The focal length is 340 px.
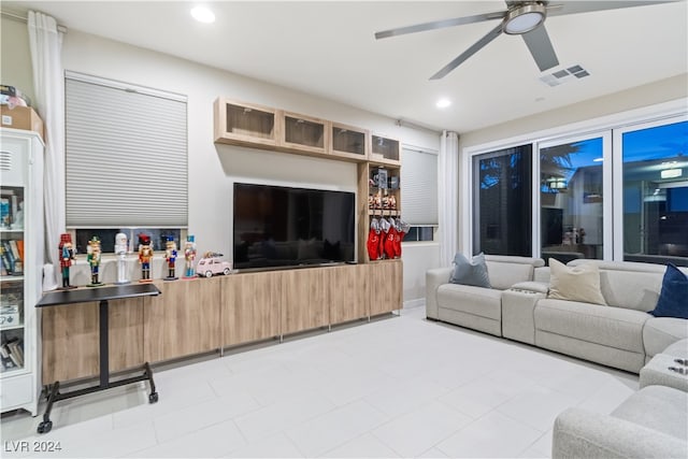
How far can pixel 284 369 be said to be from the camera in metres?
2.97

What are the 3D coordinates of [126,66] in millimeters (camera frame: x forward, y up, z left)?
(3006, 1449, 1930)

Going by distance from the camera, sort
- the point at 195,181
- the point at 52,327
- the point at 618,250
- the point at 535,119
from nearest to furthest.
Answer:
1. the point at 52,327
2. the point at 195,181
3. the point at 618,250
4. the point at 535,119

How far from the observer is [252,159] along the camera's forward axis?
3.71m

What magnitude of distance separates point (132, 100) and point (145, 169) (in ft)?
2.02

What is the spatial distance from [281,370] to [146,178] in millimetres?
2099

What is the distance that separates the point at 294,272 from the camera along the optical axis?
367 centimetres

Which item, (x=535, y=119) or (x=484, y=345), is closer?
(x=484, y=345)

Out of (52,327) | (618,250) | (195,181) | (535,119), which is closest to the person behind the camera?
(52,327)

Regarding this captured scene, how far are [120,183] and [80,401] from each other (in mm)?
1727

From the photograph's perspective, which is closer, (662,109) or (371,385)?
(371,385)

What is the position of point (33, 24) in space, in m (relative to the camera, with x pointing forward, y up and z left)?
(2.54, 1.54, 2.32)

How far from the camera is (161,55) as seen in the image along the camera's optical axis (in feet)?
10.4

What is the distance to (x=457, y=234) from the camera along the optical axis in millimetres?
5852

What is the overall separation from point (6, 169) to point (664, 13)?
4.78m

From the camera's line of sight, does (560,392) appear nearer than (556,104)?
Yes

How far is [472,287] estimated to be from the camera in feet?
13.9

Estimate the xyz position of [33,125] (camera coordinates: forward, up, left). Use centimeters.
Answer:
(227, 70, 208)

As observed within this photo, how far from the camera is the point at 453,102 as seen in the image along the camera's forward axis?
174 inches

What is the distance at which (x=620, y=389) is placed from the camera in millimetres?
2580

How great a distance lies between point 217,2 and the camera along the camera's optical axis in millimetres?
2447

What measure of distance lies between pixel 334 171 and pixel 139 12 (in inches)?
97.9

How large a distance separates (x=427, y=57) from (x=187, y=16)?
82.6 inches
